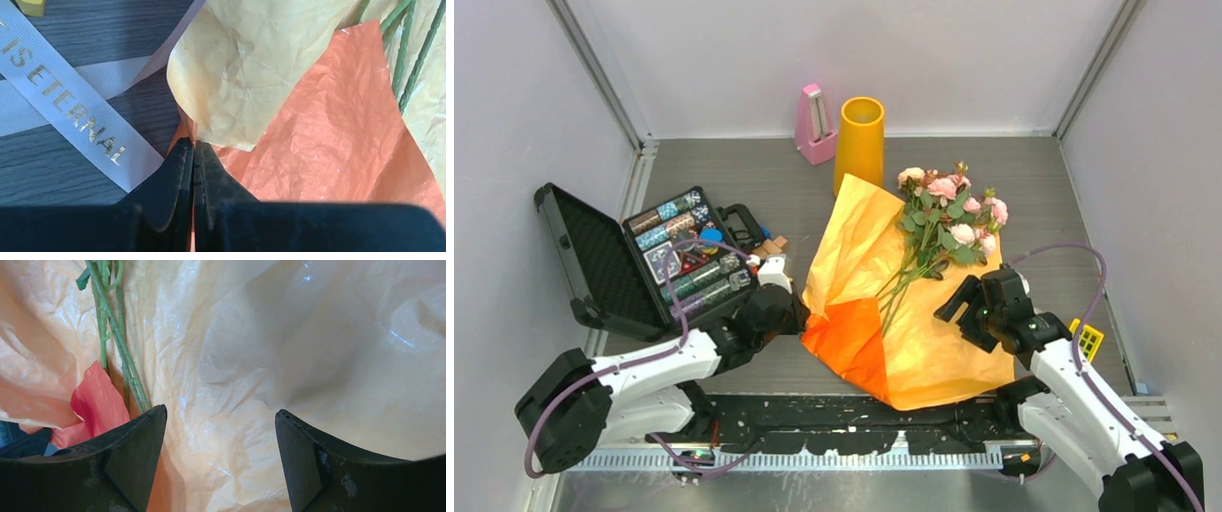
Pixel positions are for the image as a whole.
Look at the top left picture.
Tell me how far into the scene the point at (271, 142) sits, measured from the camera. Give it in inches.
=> 8.3 in
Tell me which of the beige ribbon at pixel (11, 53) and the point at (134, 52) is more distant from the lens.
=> The point at (134, 52)
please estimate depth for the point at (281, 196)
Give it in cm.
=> 21.1 cm
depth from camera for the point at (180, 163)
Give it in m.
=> 0.118 m
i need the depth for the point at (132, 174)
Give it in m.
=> 0.180 m
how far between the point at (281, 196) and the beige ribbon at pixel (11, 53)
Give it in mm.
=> 155 mm
